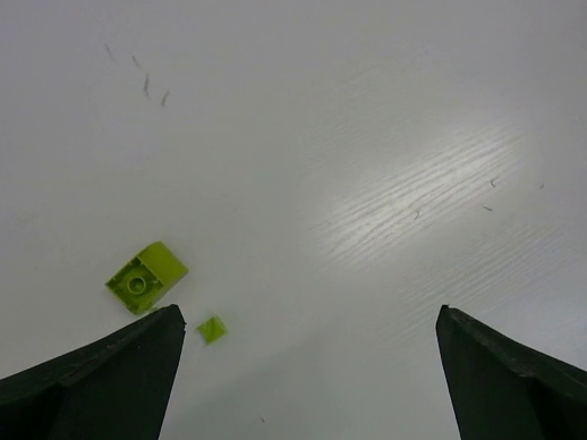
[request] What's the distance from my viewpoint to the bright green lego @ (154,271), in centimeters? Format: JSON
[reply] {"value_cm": 32.1}
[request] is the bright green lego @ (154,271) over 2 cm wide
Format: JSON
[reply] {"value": true}
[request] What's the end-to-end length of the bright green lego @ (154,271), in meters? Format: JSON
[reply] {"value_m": 0.049}
